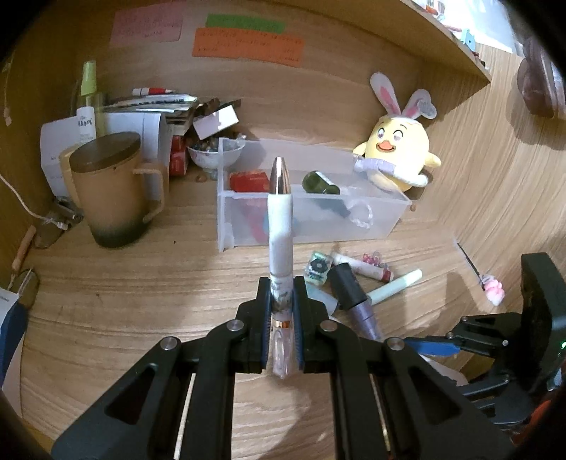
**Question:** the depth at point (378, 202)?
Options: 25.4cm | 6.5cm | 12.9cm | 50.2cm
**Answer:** 25.4cm

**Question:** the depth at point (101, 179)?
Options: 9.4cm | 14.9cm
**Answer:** 14.9cm

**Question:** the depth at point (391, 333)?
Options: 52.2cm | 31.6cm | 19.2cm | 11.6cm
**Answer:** 19.2cm

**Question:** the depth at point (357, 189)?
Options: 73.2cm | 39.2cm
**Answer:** 39.2cm

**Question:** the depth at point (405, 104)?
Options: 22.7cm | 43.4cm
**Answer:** 43.4cm

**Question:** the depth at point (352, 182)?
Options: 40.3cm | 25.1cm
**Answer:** 40.3cm

